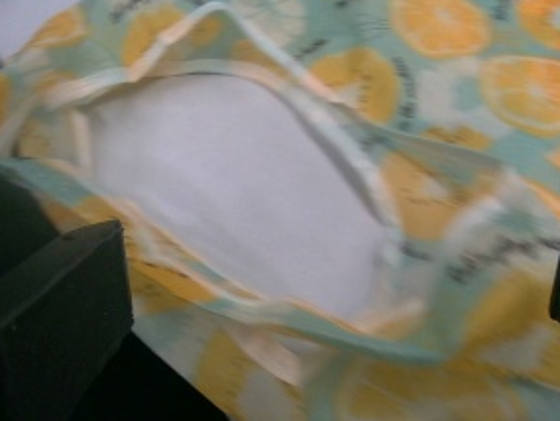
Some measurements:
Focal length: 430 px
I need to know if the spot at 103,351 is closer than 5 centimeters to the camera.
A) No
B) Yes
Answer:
A)
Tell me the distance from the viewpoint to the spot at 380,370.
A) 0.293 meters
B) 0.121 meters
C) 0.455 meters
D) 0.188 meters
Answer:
B)
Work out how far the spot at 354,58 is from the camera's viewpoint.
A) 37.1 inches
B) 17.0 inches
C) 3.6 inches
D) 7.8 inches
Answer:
D)
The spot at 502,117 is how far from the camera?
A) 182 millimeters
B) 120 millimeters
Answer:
A)
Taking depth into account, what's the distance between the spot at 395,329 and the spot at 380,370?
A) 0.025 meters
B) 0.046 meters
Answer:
A)
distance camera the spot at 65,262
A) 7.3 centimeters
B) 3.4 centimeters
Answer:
A)
